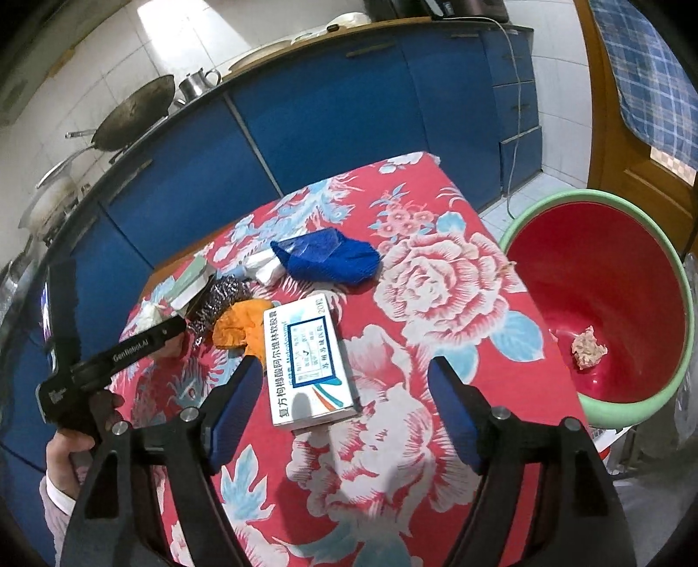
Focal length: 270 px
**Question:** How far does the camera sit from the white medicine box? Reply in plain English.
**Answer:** It's roughly 16.0 centimetres from the lens.

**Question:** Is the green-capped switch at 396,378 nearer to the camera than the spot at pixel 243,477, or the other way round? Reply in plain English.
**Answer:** I can't tell, because I don't see any green-capped switch.

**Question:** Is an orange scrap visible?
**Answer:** Yes

